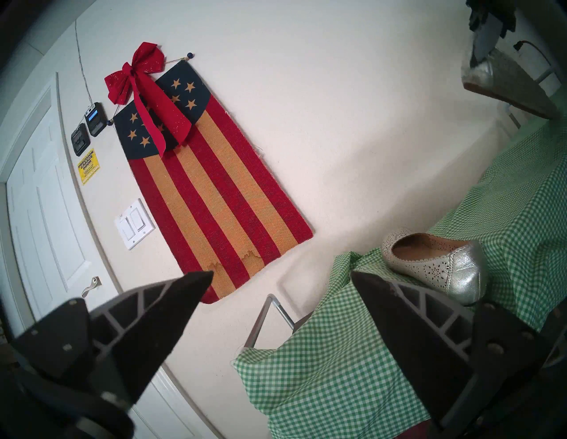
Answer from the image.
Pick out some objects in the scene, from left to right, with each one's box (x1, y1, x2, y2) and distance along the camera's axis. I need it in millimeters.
1. black electronic device: [71, 123, 91, 156]; 656 mm
2. yellow sign: [78, 149, 100, 185]; 654 mm
3. black electronic device: [85, 102, 107, 137]; 654 mm
4. red bow: [105, 42, 191, 157]; 644 mm
5. striped flag wall hanging: [114, 61, 313, 303]; 563 mm
6. white light switch: [115, 199, 155, 250]; 594 mm

